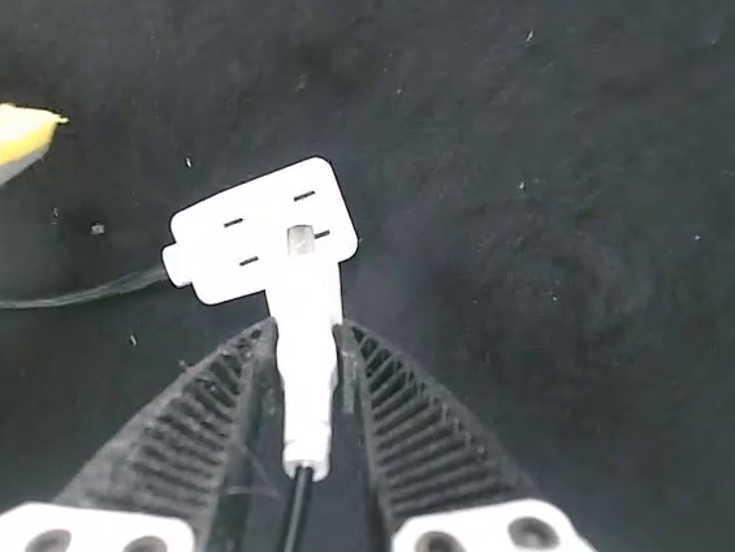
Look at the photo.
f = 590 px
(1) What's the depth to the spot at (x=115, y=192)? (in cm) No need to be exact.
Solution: Somewhere near 18cm.
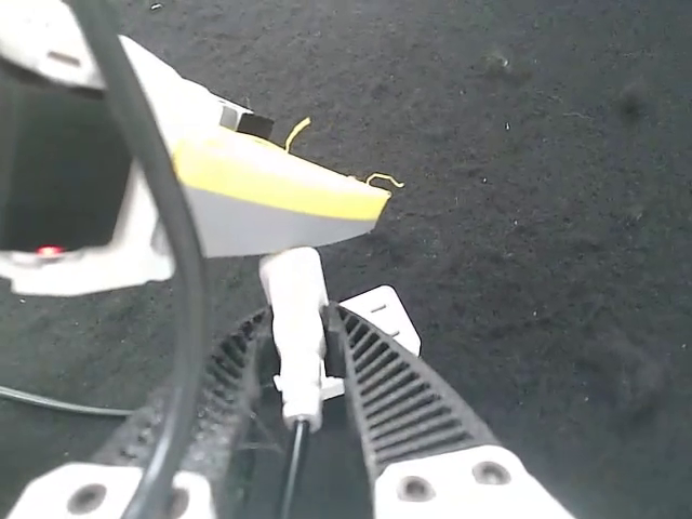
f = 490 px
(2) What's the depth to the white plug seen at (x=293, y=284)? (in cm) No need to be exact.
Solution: Somewhere near 12cm.
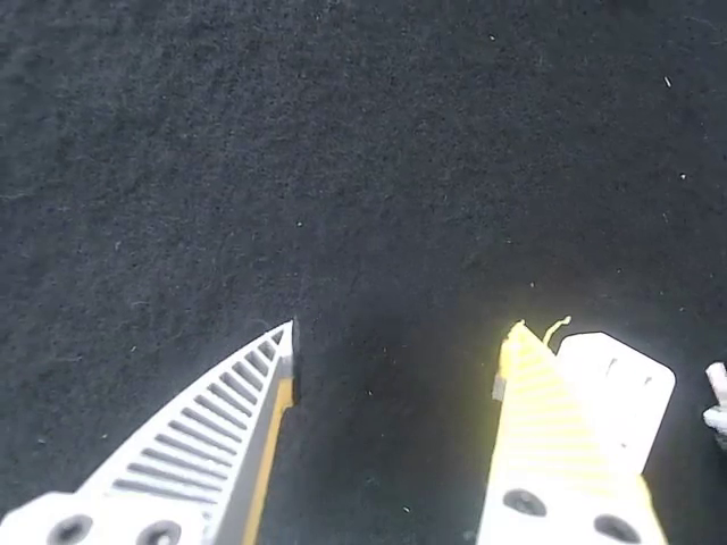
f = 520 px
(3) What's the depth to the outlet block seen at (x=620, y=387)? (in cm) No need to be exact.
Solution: Somewhere near 15cm.
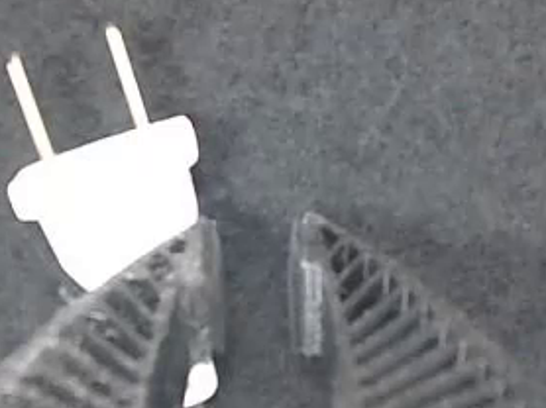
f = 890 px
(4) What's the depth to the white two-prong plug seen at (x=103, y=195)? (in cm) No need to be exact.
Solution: Somewhere near 12cm.
